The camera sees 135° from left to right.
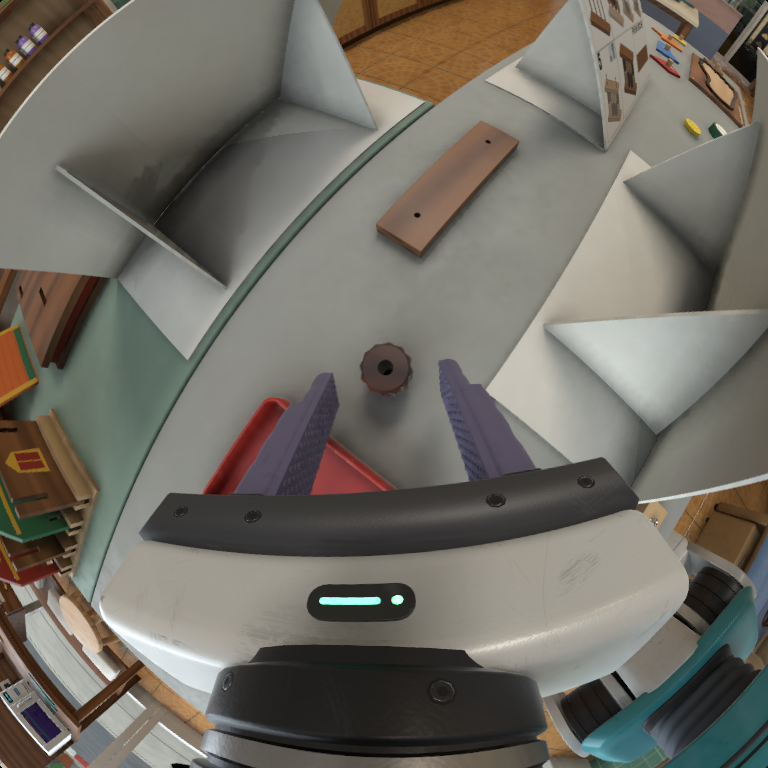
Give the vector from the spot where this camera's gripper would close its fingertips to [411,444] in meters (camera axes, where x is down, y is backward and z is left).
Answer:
(0.053, -0.070, -0.021)

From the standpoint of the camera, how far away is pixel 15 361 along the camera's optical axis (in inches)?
12.16

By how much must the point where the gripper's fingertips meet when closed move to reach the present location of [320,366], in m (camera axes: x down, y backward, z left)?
(-0.015, -0.081, 0.059)

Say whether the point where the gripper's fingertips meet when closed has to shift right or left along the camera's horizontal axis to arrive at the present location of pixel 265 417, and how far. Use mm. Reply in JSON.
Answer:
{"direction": "left", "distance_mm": 109}

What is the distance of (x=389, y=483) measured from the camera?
0.268 m

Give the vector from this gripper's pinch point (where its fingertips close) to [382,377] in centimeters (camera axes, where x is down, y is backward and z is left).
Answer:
(-0.4, -1.9, 0.3)

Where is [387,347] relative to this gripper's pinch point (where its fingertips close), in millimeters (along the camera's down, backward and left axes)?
(-25, -21, 0)

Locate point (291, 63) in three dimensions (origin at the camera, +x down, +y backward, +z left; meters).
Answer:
(-0.373, -0.238, 0.108)

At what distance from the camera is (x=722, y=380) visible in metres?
0.129

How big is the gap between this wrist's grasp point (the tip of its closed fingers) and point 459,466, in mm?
116

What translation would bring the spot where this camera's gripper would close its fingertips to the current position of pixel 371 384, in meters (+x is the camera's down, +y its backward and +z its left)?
(0.001, -0.020, 0.011)

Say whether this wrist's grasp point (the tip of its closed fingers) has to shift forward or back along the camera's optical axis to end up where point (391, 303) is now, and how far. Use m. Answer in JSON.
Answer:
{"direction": "forward", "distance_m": 0.080}

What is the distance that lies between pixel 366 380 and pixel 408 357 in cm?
3.4

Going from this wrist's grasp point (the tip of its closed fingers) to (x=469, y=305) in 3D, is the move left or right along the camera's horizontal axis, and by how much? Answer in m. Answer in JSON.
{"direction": "right", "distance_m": 0.075}

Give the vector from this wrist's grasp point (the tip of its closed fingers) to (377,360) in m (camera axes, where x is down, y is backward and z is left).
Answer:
(-0.016, -0.020, 0.007)

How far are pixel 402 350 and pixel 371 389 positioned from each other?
0.035 m

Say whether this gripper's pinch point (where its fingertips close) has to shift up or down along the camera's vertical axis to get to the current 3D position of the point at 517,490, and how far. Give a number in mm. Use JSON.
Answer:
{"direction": "down", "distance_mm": 26}

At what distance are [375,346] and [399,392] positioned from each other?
0.131 ft

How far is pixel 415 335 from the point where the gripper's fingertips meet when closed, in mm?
91

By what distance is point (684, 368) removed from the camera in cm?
15.5
